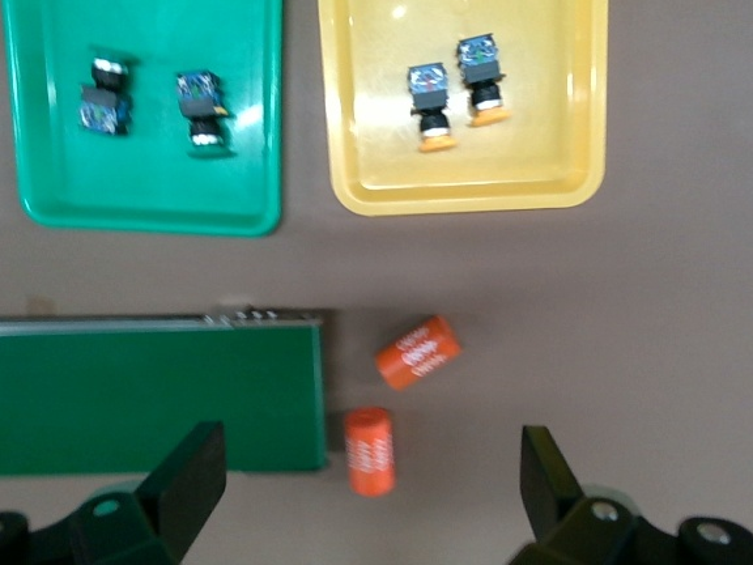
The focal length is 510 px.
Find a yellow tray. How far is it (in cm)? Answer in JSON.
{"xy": [460, 185], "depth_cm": 51.8}
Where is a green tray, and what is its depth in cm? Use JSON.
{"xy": [147, 192], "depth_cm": 51.4}
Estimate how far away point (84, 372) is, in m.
0.474
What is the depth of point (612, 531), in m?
0.098
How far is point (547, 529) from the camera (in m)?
0.118
